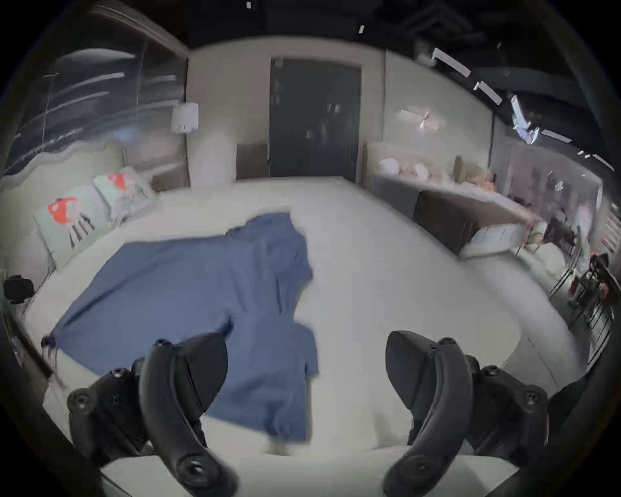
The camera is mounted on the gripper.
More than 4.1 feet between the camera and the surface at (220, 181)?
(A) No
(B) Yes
(B) Yes
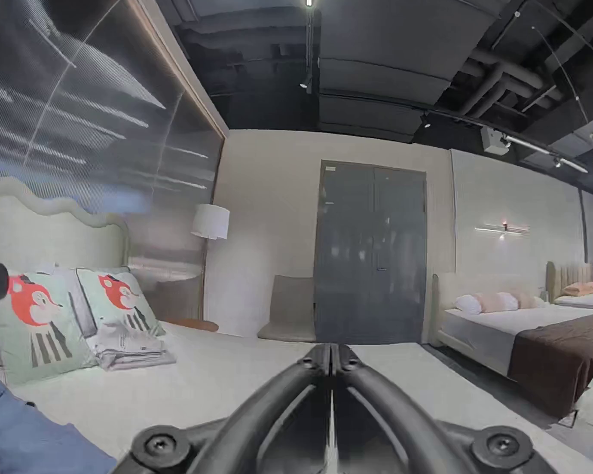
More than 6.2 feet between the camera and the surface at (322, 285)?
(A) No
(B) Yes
(B) Yes
